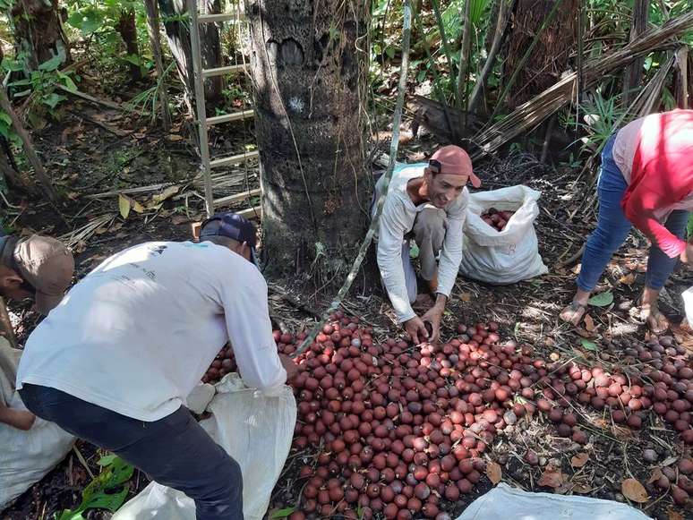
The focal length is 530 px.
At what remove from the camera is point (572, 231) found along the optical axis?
3.94 meters

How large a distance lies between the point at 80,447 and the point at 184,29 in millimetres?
3378

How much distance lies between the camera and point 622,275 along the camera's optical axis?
352cm

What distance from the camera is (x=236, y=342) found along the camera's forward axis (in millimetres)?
1797

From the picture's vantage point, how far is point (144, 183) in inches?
178

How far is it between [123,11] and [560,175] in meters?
4.46

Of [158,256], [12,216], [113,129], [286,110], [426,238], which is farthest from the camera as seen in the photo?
[113,129]

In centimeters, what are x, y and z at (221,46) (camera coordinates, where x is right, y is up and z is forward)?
(-112, 192, 477)

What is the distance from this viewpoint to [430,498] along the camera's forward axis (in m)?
2.22

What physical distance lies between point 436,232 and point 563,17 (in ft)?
7.36

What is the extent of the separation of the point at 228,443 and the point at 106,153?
3.47m

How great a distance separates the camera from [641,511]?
2.15m

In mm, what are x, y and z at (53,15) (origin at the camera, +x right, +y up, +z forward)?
(-2646, 2205, 4781)

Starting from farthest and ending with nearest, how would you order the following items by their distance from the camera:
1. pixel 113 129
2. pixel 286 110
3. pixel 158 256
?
pixel 113 129 → pixel 286 110 → pixel 158 256

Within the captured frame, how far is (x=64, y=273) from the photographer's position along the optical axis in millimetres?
2111

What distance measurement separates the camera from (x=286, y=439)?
7.51 feet

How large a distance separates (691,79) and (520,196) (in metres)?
1.46

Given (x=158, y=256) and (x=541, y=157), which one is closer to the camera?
(x=158, y=256)

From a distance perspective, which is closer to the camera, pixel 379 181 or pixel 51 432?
pixel 51 432

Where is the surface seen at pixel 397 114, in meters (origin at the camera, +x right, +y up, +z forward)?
(0.21, 0.60, 2.18)

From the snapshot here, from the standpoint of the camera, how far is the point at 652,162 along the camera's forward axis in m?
2.41

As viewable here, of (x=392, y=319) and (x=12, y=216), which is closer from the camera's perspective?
(x=392, y=319)

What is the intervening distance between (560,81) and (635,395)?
2.58 meters
